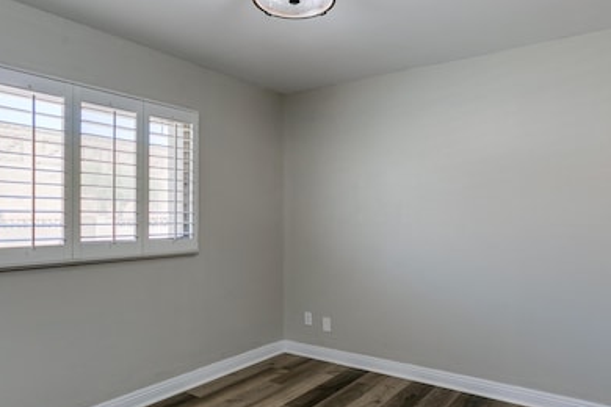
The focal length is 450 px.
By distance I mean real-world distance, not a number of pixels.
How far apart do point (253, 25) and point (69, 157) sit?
4.53 feet

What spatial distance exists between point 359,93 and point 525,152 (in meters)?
1.45

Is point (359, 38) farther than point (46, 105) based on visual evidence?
Yes

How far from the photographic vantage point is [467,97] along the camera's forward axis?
11.5ft

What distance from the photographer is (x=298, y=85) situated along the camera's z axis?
4.16 meters

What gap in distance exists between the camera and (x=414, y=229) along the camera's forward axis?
12.2 feet

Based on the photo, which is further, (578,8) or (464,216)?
(464,216)

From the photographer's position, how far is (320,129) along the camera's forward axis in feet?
13.9

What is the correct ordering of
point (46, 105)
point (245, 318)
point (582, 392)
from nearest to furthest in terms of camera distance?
point (46, 105) → point (582, 392) → point (245, 318)

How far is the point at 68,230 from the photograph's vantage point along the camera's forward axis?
2.67 m

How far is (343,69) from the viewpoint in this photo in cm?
374

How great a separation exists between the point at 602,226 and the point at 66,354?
11.3 ft

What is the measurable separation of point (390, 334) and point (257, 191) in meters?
1.70

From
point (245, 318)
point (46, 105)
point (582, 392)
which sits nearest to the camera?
point (46, 105)

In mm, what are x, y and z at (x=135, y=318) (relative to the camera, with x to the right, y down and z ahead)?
(-1182, 800, 3089)

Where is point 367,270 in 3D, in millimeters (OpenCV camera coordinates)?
(531, 582, 3969)

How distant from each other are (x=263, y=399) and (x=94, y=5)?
9.13 feet

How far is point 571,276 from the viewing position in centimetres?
309

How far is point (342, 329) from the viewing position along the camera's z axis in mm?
4101

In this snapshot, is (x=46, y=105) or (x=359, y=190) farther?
(x=359, y=190)

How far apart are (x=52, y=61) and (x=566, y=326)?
367 cm

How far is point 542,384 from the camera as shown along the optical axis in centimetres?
319

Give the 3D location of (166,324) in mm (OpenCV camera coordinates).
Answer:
(-1029, 899, 3302)
